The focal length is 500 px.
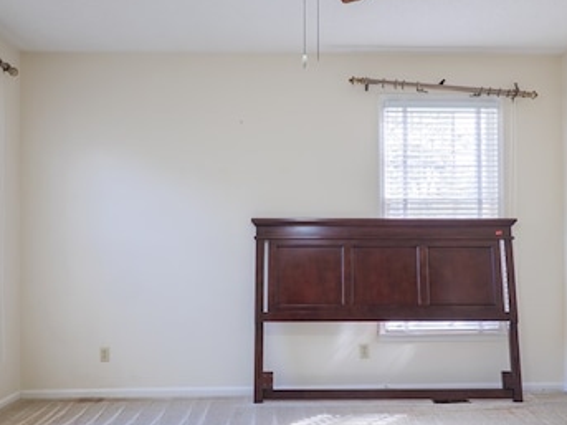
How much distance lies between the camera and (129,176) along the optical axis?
403 cm

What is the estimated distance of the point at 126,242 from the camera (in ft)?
13.1

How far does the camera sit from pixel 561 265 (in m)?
3.90

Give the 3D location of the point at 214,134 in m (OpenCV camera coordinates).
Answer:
(-0.54, -0.61, 4.05)

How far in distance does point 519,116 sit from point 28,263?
13.3 ft

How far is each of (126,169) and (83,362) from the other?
154 cm

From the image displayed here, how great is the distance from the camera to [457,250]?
146 inches

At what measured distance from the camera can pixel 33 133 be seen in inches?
161

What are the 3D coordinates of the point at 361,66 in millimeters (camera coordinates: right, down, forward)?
(624, -1147, 4026)

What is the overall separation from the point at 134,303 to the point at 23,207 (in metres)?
1.14

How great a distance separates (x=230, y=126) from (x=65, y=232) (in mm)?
1534

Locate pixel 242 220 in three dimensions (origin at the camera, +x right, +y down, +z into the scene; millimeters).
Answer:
(-318, 72, 3985)

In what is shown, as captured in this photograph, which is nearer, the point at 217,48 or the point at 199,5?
the point at 199,5

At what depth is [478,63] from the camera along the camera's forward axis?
402 cm

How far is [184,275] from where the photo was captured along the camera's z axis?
3969 millimetres

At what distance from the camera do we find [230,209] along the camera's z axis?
399 cm

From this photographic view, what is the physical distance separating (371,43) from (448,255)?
5.57 ft

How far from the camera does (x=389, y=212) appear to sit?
396 centimetres

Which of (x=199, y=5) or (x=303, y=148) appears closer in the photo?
(x=199, y=5)

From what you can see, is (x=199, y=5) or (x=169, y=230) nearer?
(x=199, y=5)

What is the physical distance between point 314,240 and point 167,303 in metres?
1.26
